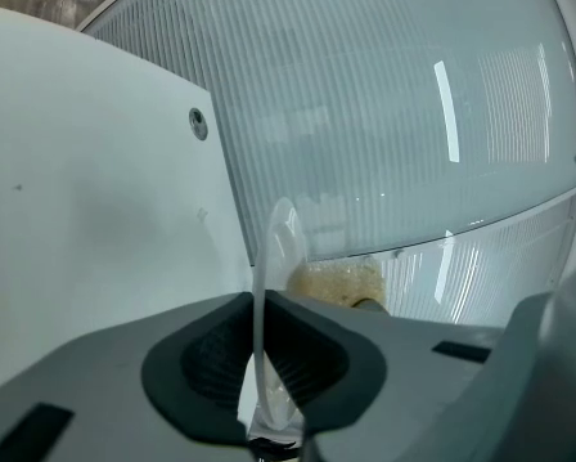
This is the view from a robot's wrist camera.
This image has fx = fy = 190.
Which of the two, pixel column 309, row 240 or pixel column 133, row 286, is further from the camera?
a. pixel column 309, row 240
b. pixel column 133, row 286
a
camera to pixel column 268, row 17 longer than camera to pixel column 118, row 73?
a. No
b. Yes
b
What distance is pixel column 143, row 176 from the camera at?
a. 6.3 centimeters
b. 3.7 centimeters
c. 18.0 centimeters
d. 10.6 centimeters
c
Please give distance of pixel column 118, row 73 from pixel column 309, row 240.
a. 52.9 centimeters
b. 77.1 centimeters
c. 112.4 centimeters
a
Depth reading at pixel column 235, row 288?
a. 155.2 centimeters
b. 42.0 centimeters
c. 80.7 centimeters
b
